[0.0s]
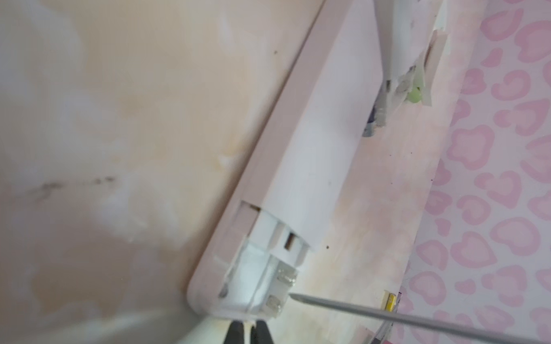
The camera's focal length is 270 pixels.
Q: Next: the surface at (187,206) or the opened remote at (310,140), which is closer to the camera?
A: surface at (187,206)
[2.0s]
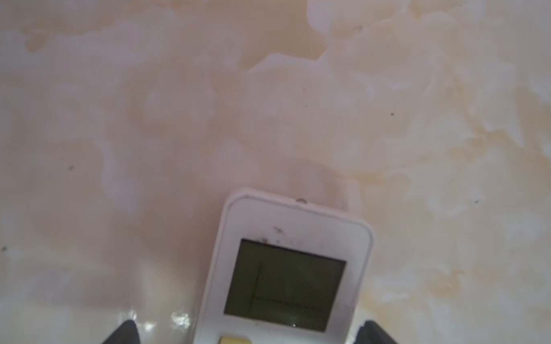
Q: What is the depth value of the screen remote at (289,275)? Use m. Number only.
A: 0.093
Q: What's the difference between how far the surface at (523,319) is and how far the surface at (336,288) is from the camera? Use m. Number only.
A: 0.038
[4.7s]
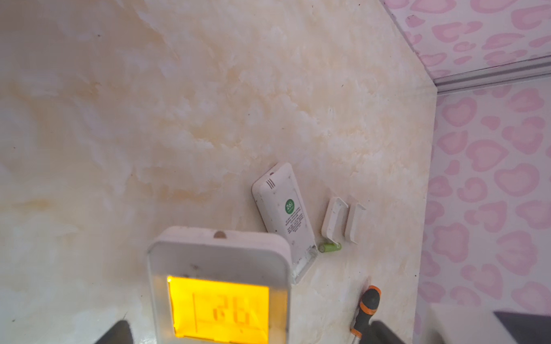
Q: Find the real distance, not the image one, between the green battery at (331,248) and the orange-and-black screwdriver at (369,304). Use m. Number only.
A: 0.141
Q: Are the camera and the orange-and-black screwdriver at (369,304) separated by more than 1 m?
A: No
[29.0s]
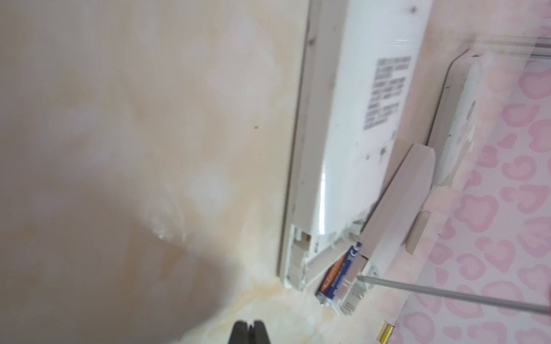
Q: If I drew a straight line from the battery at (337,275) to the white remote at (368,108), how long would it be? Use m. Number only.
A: 0.114
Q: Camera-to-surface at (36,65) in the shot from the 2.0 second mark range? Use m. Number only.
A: 0.083
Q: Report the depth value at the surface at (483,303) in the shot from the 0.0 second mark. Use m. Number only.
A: 0.617
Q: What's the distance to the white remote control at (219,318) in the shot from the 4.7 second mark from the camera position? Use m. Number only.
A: 0.098
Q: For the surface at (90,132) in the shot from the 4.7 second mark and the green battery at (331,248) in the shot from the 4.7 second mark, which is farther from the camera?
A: green battery at (331,248) in the shot from the 4.7 second mark
